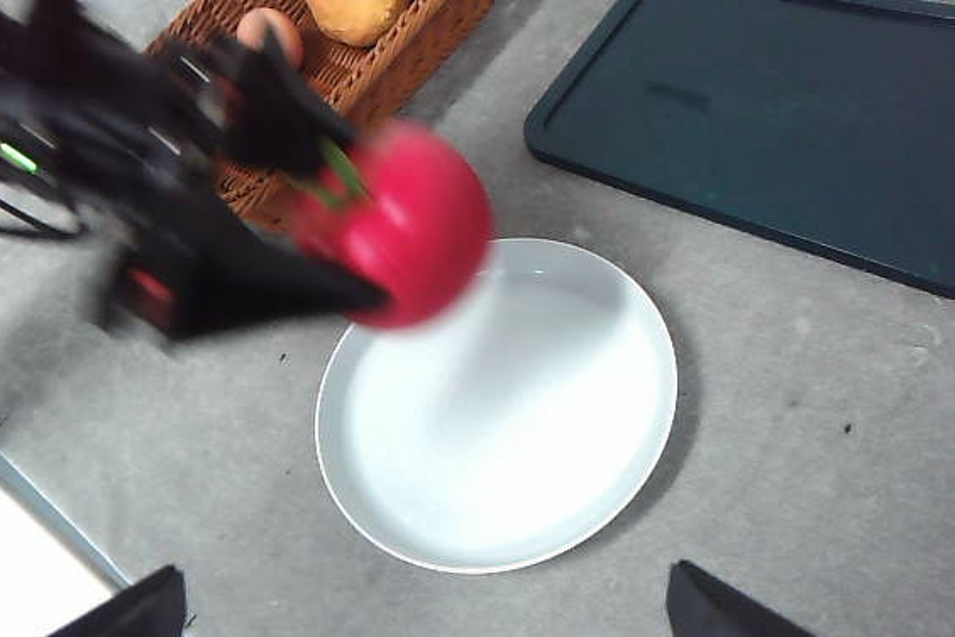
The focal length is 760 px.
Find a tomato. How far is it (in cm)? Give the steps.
Position in the image: (415, 236)
Opposite edges: (349, 158), (453, 300)
Apparent size = sqrt((453 - 349)^2 + (300 - 158)^2) = 176 px
Real size ≈ 6.6 cm
Distance = focal length * real size / apparent size = 760 * 6.6 / 176 = 28.5 cm
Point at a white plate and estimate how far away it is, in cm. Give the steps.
Position in the image: (490, 432)
Opposite edges: (341, 507), (661, 320)
Apparent size = sqrt((661 - 341)^2 + (507 - 320)^2) = 371 px
Real size ≈ 18.2 cm
Distance = focal length * real size / apparent size = 760 * 18.2 / 371 = 37.3 cm
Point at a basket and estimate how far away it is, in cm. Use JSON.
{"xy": [366, 83], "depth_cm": 45.3}
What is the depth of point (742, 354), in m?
0.363
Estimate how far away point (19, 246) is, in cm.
59.8
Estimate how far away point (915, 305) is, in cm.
34.5
